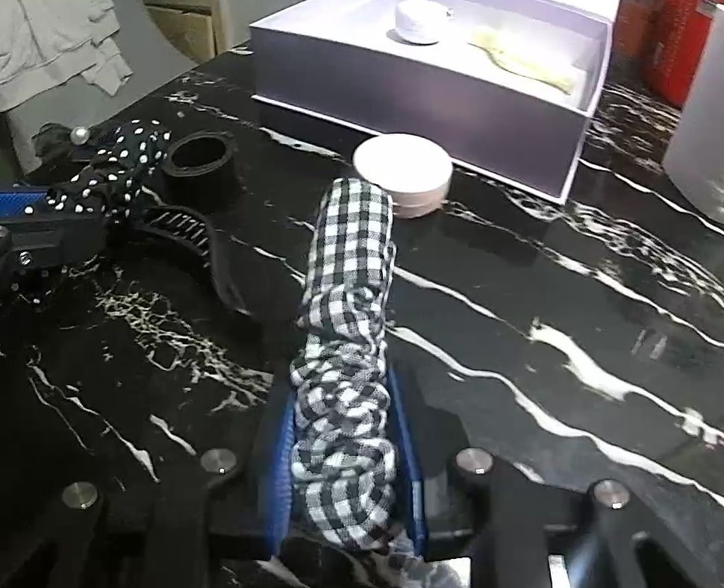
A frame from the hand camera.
- farther from camera (pixel [623, 409] vs pixel [246, 521]): pixel [623, 409]
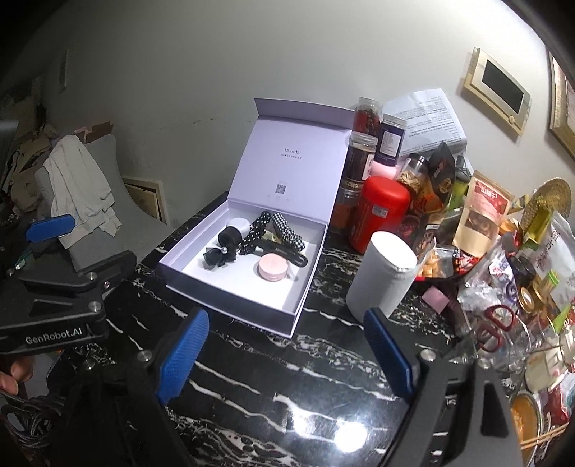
- farther from camera (pixel [325, 246] vs pixel [177, 325]): pixel [325, 246]
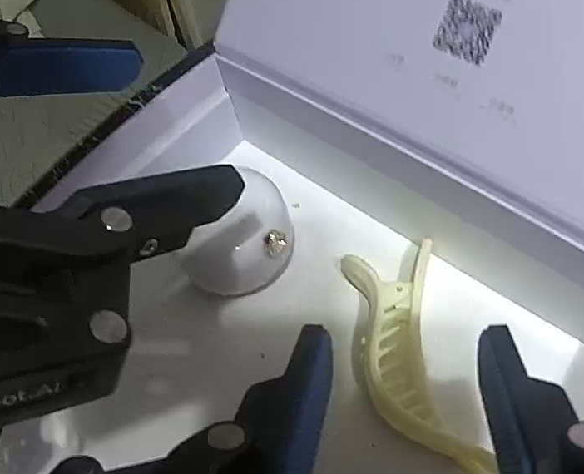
- farther from camera (pixel [531, 152] vs pixel [204, 248]): pixel [204, 248]
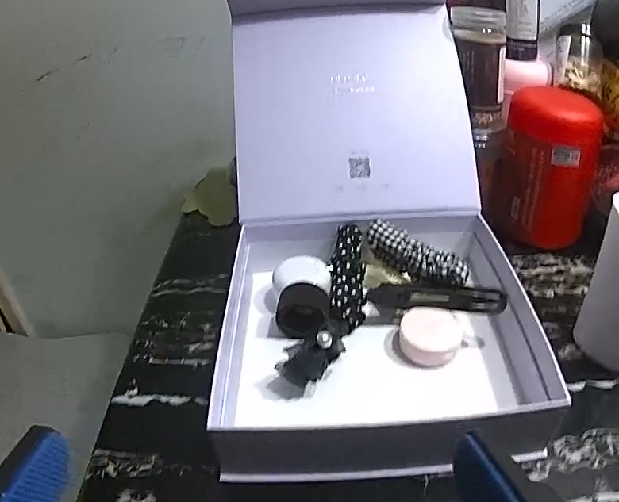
- farther from camera (pixel [524, 306] vs pixel [428, 487]): pixel [524, 306]
